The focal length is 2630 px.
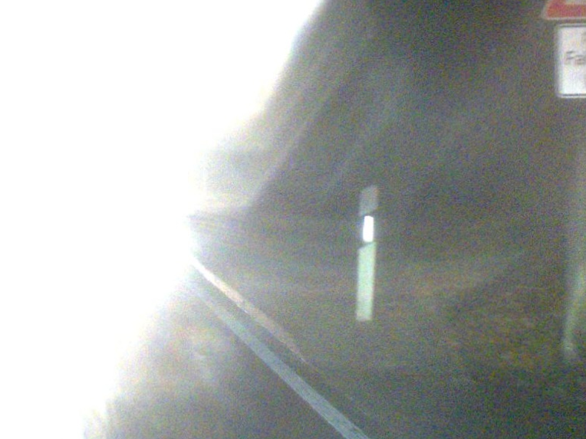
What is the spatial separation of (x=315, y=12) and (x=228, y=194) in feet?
12.5

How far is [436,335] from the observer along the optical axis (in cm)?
1901

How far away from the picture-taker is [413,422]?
49.3ft

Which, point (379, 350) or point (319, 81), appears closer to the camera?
point (379, 350)

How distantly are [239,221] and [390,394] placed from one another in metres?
25.1

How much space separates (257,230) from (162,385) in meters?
9.85

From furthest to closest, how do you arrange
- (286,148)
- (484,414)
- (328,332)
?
(286,148), (328,332), (484,414)

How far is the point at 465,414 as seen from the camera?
15.5 metres

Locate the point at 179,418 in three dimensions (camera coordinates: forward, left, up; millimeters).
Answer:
(49925, 2143, -3770)

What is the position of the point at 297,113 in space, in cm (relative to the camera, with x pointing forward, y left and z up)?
(4986, -9, 200)

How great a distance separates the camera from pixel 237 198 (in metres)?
49.8

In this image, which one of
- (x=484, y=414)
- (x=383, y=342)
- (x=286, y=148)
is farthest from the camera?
(x=286, y=148)

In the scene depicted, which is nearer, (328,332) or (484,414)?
(484,414)

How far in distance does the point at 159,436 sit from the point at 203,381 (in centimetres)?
131

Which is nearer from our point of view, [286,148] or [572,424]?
[572,424]

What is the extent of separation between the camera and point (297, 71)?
49795mm

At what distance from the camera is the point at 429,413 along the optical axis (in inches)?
601

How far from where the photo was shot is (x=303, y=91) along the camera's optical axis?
49.8 m

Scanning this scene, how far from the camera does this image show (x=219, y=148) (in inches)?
1963

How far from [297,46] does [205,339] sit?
581cm

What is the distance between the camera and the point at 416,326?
19.9 metres

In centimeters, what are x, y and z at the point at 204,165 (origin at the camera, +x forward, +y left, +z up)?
(4984, 168, 102)

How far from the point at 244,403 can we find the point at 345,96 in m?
6.08
